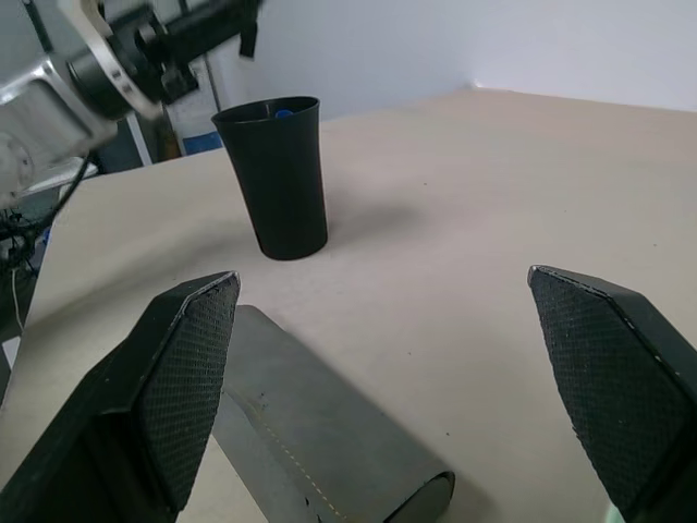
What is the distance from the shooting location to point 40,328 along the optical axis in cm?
33.4

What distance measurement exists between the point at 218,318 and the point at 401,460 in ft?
0.329

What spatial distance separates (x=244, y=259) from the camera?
1.254ft

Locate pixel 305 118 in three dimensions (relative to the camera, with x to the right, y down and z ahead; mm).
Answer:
(-27, -102, 308)

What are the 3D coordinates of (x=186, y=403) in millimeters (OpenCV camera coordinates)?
(-26, 23, 70)

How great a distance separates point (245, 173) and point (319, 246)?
0.296 ft

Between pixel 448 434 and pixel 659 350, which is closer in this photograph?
pixel 659 350

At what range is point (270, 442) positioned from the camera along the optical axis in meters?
0.170

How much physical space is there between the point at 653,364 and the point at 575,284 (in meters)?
0.024

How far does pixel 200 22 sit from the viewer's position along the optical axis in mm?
275

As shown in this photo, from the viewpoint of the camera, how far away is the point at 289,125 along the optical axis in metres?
0.302

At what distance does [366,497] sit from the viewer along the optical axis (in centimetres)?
14.3

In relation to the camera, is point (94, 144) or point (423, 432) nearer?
point (423, 432)

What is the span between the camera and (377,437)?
0.165 meters

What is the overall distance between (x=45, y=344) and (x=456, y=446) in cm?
30.0

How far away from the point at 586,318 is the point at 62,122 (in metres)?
0.324

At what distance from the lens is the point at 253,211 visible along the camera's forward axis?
345 millimetres

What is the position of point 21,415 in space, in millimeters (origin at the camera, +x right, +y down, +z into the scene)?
(-194, 93, 257)

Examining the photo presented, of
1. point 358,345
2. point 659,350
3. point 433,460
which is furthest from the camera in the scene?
point 358,345

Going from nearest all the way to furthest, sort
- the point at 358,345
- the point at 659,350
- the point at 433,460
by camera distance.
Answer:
the point at 659,350 < the point at 433,460 < the point at 358,345

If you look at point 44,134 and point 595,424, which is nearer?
point 595,424

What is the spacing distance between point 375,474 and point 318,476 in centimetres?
2.0

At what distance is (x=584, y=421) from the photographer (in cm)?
7.9
